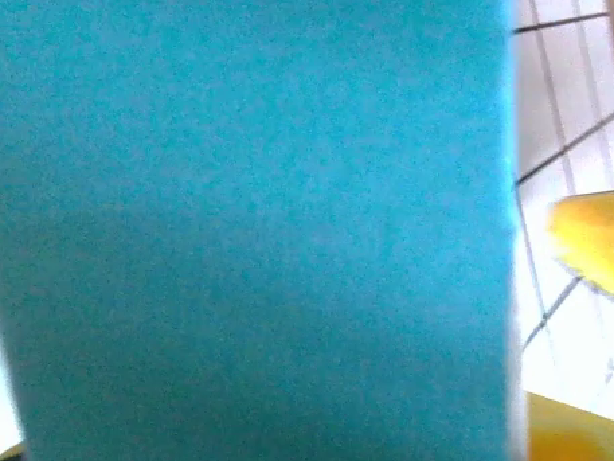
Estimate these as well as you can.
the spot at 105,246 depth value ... 6 centimeters
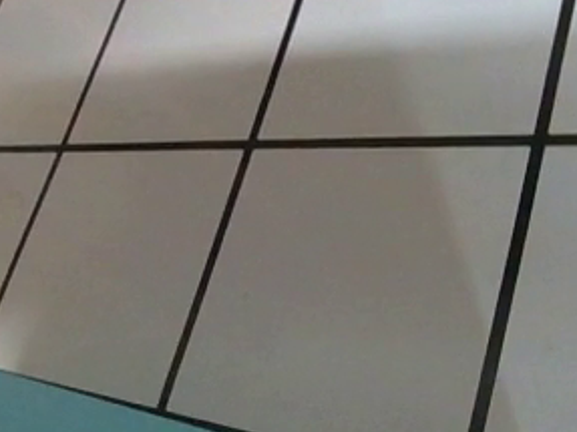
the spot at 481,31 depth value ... 26 centimeters
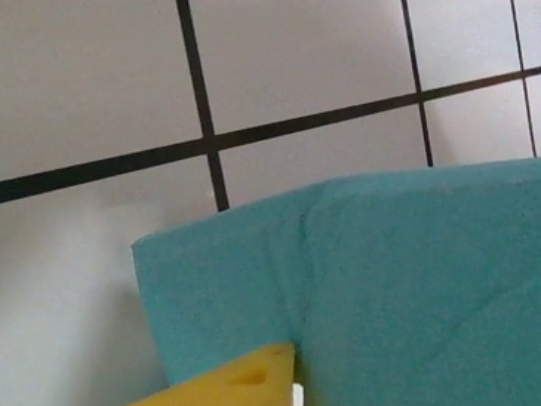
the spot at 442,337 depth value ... 7 centimeters
